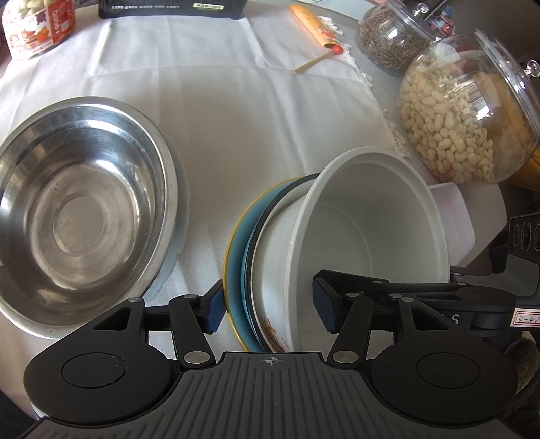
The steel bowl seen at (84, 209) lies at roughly 170mm from the camera.
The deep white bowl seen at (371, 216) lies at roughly 175mm from the camera.
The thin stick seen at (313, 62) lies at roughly 333mm from the camera.
